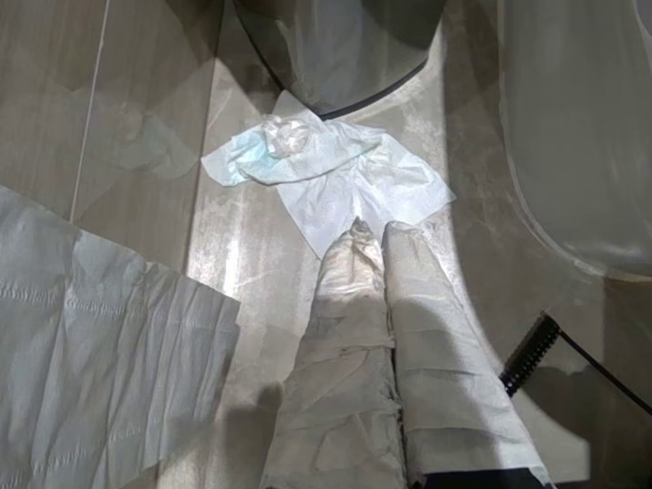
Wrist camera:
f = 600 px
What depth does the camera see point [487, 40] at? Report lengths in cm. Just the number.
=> 71.7
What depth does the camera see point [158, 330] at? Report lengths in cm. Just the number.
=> 27.8
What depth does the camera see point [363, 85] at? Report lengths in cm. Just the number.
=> 64.3
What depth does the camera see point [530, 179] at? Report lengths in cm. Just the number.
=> 64.4
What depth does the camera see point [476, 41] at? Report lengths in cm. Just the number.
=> 71.6
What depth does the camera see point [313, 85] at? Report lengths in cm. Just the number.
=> 61.6
